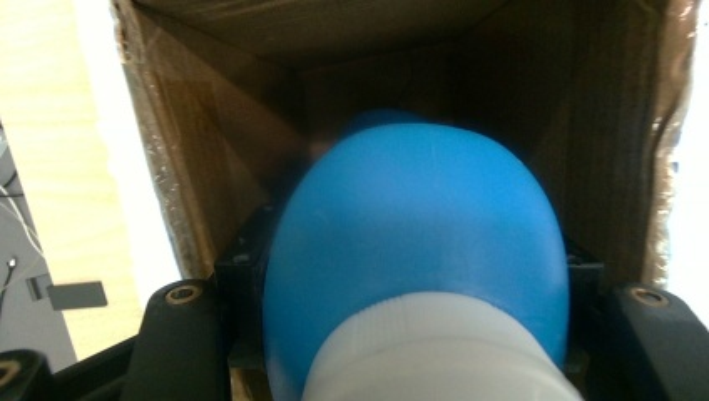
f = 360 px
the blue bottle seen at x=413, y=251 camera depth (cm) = 6.7
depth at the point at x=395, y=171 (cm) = 7.1
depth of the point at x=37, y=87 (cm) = 24.8
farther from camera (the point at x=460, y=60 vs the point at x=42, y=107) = point at x=42, y=107
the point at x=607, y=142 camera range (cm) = 8.4
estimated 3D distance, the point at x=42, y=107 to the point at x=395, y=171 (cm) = 29.4
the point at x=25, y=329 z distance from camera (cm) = 30.2
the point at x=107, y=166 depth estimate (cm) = 25.5
